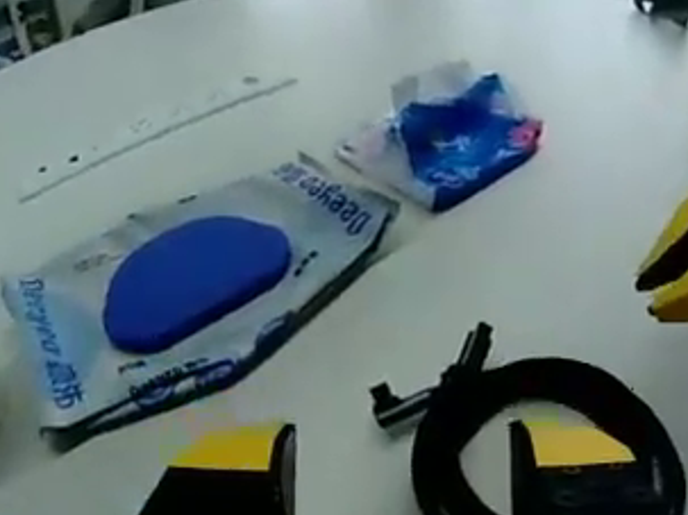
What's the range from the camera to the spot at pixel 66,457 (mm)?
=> 180
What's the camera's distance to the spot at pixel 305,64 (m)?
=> 0.496
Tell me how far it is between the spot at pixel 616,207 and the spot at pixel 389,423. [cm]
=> 21.8
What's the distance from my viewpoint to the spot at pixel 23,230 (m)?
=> 0.308
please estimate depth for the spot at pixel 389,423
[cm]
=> 18.2
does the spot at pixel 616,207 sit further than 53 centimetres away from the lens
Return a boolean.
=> false
